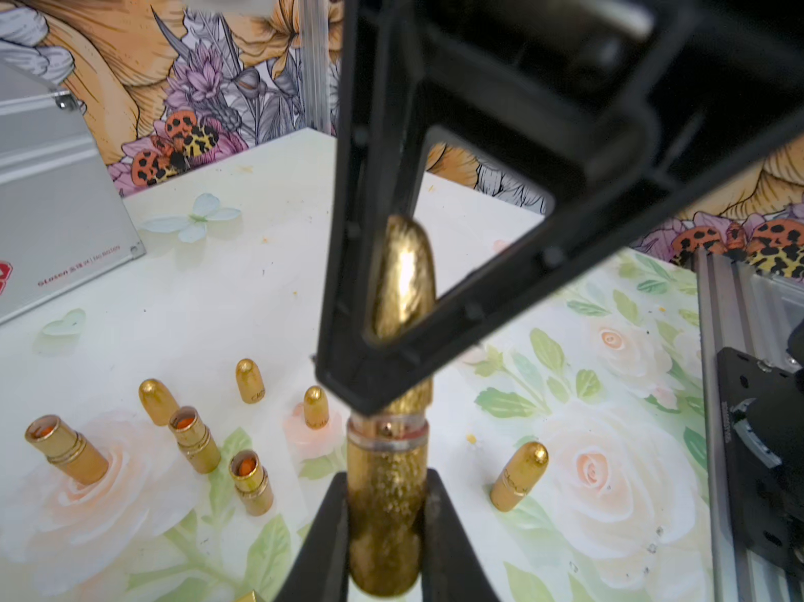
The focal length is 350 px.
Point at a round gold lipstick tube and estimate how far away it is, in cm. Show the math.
Position in the image: (69, 451)
Edges: (31, 423), (103, 476)
Apparent span = sqrt((103 - 31)**2 + (476 - 423)**2) = 89 px
True span ~ 6.0 cm
Distance = focal length * true span / apparent span = 350 * 6.0 / 89 = 23.6 cm
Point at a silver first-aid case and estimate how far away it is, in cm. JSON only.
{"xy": [18, 218], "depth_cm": 30.4}
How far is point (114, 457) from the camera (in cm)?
25.5
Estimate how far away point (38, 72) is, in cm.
39.6
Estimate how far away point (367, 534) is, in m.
0.082
